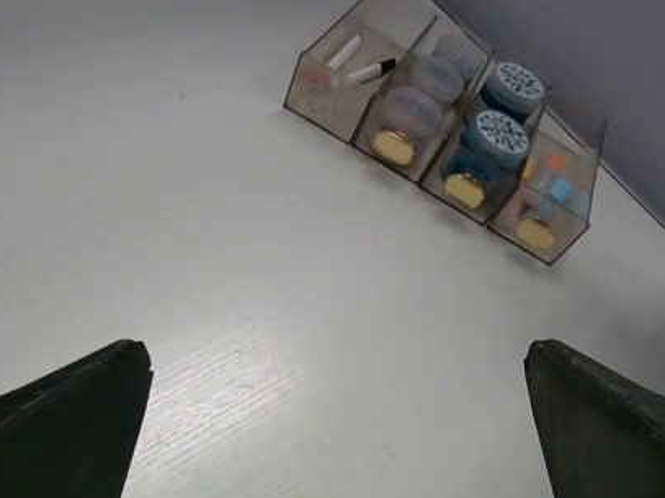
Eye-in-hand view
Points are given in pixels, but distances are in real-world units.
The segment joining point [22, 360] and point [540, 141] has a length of 61.2 cm.
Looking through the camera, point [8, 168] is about 48.5 cm away.
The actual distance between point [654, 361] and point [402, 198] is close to 29.4 cm.
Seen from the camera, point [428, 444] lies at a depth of 46.1 cm.
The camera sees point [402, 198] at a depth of 62.3 cm.
